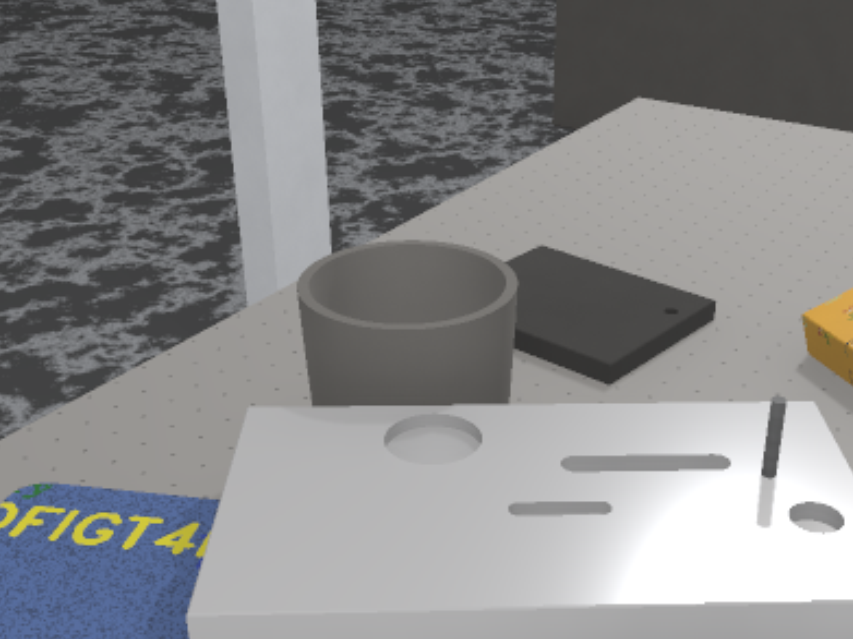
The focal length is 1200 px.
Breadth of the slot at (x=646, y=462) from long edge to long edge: 8 millimetres
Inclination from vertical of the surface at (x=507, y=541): 90°
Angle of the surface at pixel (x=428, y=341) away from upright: 2°
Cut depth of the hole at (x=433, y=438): 4 millimetres
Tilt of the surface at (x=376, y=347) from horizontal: 88°
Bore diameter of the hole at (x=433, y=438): 28 millimetres
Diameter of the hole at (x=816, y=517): 14 millimetres
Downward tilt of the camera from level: 26°
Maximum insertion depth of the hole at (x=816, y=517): 6 millimetres
